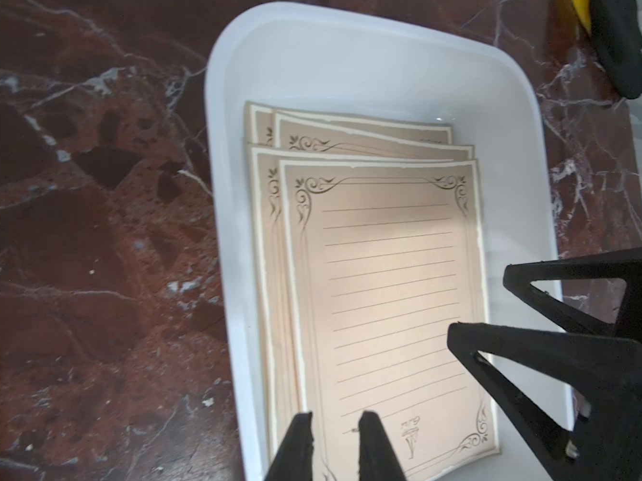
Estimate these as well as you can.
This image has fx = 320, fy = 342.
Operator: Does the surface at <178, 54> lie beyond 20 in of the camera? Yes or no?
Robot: No
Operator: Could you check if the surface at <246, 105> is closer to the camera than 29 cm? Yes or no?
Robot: Yes
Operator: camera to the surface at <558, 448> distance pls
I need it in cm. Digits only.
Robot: 12.8
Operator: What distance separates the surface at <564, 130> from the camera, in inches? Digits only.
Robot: 15.1
